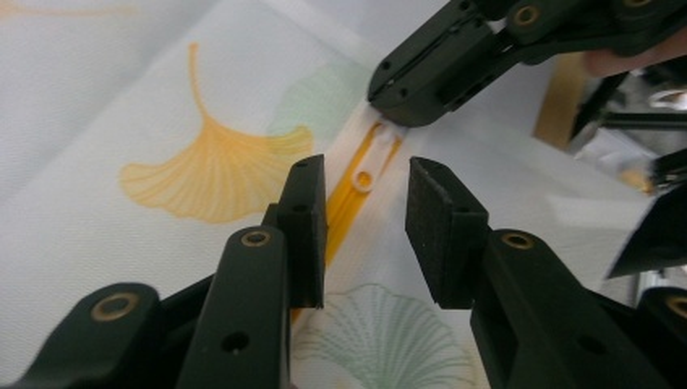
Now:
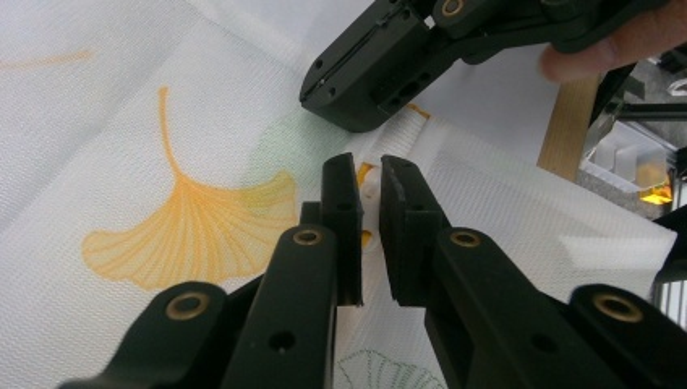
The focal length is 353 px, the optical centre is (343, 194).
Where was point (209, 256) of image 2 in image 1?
[235, 194]
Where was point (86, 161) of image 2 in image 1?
[123, 102]
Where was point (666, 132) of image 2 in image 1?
[647, 140]
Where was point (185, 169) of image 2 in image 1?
[213, 115]
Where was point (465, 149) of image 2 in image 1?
[466, 116]
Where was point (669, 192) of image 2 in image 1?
hidden
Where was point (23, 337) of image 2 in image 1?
[68, 253]
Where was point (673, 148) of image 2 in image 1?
[652, 156]
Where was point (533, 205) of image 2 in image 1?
[527, 167]
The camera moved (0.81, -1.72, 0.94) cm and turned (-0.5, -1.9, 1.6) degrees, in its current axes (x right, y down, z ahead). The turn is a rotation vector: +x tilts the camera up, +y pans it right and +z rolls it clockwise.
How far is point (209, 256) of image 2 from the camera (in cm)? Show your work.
Match in image 1: (235, 194)
Lens distortion: small
Corrected for the turn = (235, 194) rotated by (0.5, 1.9, -1.6) degrees = (248, 194)
Disparity in y = 194 − 256 = -62 px
Pixels from centre = 194 − 194 = 0 px
Depth = (focal length × move down − pixels from centre × move ahead) / disparity = (353 × (-1.72) − 0 × 0.94) / (-62) = (-607.16 − 0) / (-62) = -607.16 / (-62) = 9.8 cm
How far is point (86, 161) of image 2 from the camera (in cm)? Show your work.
Match in image 1: (123, 102)
Lens distortion: small
Corrected for the turn = (123, 102) rotated by (0.5, 1.9, -1.6) degrees = (136, 106)
Disparity in y = 106 − 161 = -55 px
Pixels from centre = 106 − 194 = -88 px
Depth = (focal length × move down − pixels from centre × move ahead) / disparity = (353 × (-1.72) − (-88) × 0.94) / (-55) = (-607.16 − (-82.72)) / (-55) = -524.44 / (-55) = 9.5 cm
